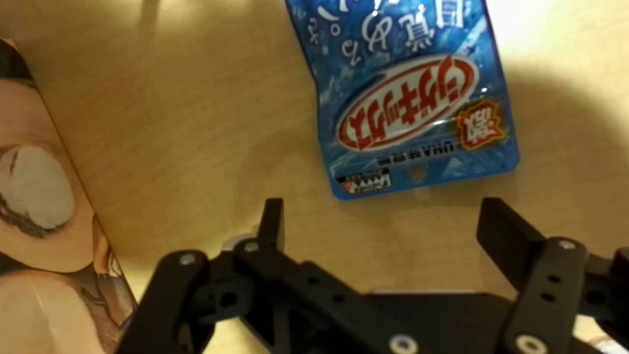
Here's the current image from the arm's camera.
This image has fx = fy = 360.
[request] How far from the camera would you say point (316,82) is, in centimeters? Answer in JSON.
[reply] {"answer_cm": 17.5}
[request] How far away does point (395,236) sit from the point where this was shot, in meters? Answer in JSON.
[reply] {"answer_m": 0.188}
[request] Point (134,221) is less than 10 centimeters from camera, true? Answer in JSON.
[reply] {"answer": false}
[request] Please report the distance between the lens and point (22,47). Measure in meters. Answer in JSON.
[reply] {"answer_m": 0.211}
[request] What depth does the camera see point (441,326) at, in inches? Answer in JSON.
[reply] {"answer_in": 3.3}
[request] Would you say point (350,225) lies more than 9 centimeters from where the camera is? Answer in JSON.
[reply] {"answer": true}
